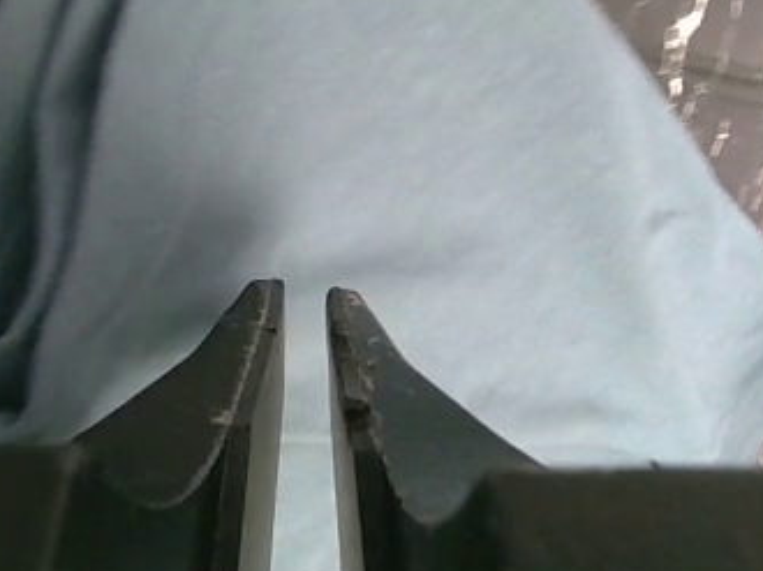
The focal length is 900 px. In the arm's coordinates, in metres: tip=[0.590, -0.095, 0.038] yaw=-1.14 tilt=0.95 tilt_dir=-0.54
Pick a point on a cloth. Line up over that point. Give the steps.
Cloth: pixel (336, 40)
Spot straight below the gripper: (236, 272)
Offset right in the image ~ 0.022 m
Offset up in the image ~ 0.038 m
Image right, in the arm's axes = (cos(yaw), sin(yaw)) = (cos(-1.14), sin(-1.14)) = (0.418, -0.909)
Image up, in the arm's axes = (-sin(yaw), cos(yaw)) = (0.909, 0.418)
Move = offset right * image right + offset up * image up = 0.022 * (0.418, -0.909) + 0.038 * (0.909, 0.418) = (0.044, -0.004) m
New position = tip + move = (0.590, -0.095) + (0.044, -0.004) = (0.634, -0.099) m
Length of the move = sqrt(0.044**2 + (-0.004)**2) = 0.044 m
Already lined up (within 0.02 m)? 0.044 >= 0.02, so no
